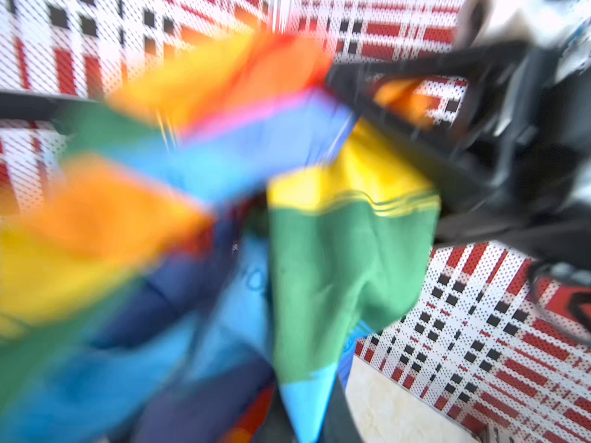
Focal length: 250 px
Looking through the camera, the surface at (x=209, y=87) is about 99 millimetres away.
The distance from the surface at (x=50, y=80) to the surface at (x=300, y=16) is 488 millimetres.
The distance from the camera to the surface at (x=479, y=396) is 541 millimetres.
A straight line from the surface at (x=479, y=396) to the surface at (x=209, y=87) would be 755 millimetres long.
Given the surface at (x=375, y=31) and the surface at (x=50, y=80), the farther one from the lens is the surface at (x=375, y=31).
Of the surface at (x=572, y=344) and the surface at (x=300, y=16), the one in front from the camera's view is the surface at (x=572, y=344).
The distance from the camera to the surface at (x=453, y=378) is 564 millimetres.
